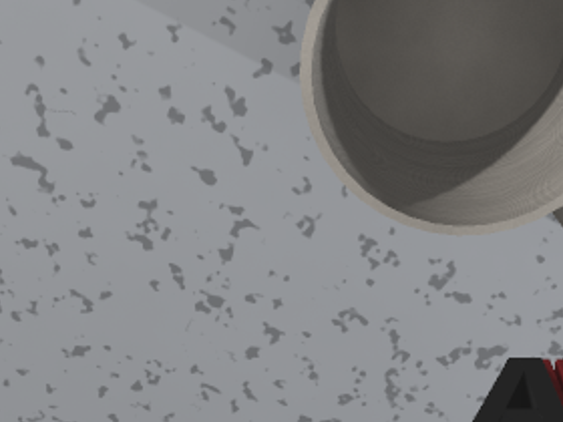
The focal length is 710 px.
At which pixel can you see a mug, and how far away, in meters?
(475, 65), 0.255 meters

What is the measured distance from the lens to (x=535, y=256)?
11.23 inches

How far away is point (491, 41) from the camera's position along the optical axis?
251 mm

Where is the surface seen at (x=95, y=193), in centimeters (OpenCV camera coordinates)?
(-7.6, -0.7, 30.4)

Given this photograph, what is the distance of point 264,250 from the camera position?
0.995 ft

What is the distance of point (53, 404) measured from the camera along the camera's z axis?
354mm

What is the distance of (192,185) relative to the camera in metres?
0.296

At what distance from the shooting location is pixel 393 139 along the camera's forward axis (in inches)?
10.05

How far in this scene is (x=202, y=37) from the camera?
0.891 feet

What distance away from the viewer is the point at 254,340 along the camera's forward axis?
0.323m
